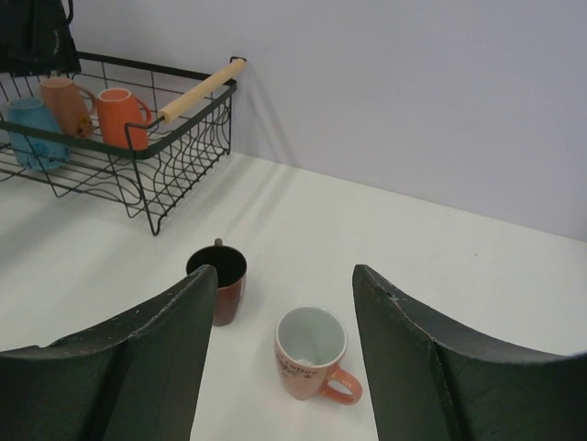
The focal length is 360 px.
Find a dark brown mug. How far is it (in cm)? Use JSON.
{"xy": [229, 262], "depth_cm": 42.6}
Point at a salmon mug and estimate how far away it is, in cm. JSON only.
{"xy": [310, 335], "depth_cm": 38.1}
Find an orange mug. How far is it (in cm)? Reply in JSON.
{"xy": [119, 109], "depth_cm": 63.6}
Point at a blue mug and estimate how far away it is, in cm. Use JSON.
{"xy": [39, 155], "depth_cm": 60.2}
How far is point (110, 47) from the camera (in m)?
0.723
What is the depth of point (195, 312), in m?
0.114
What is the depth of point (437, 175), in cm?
65.1
